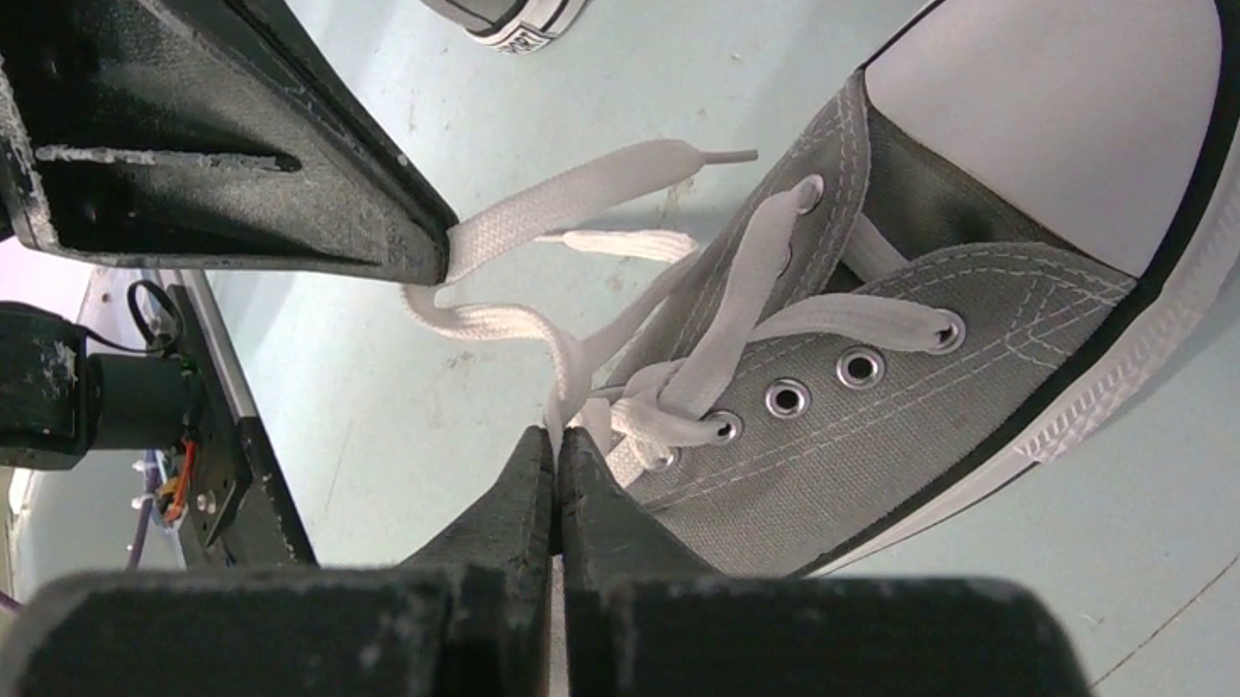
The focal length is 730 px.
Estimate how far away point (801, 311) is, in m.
0.15
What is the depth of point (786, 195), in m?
0.16
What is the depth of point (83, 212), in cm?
15.0
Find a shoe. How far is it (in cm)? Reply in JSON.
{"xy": [955, 282], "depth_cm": 14.1}
